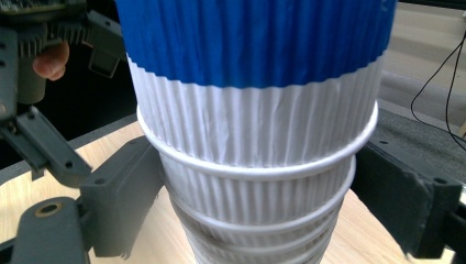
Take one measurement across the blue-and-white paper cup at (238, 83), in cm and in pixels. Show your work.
Real size: about 5.5 cm
Edges: (134, 83), (378, 83)
Size in pixels = 378 - 134 = 244 px
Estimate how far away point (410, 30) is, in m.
1.282
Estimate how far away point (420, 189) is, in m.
0.063
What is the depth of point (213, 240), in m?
0.074
